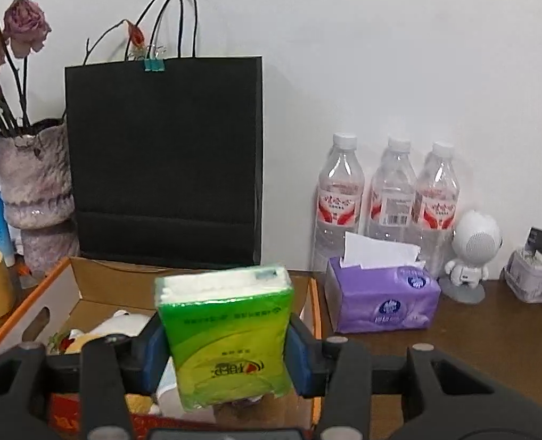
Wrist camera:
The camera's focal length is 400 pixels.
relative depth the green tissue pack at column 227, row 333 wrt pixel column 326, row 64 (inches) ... -15.6
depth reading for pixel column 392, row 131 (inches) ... 21.9
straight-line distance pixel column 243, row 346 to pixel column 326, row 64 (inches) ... 18.9
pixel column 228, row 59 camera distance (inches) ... 16.5
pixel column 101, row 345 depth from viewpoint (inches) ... 3.5
